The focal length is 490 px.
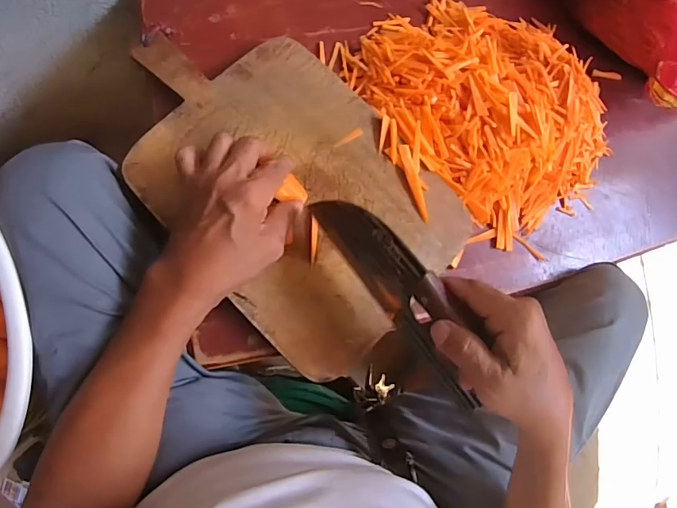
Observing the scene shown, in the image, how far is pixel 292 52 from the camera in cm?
47.6

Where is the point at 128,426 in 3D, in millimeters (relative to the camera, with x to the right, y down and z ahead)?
(-162, 140, 343)

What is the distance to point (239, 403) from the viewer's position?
0.44 metres

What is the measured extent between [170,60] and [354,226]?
26.0cm

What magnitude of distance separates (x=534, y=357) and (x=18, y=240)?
1.386ft

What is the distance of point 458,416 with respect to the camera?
479 mm

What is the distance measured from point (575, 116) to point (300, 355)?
0.41m

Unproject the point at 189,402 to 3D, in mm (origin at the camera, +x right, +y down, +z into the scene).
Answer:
(-126, 131, 396)

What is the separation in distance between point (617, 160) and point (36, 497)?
76.7 cm

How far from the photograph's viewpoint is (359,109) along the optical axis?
484 millimetres

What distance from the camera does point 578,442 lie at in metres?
0.45

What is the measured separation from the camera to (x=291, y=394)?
1.914 ft

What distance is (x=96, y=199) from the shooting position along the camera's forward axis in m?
0.39

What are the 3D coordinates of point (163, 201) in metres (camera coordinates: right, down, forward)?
(-0.161, -0.049, 0.428)

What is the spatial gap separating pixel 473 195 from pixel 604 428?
89.8 cm

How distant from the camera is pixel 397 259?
37.6cm

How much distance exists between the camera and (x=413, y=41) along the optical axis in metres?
0.51
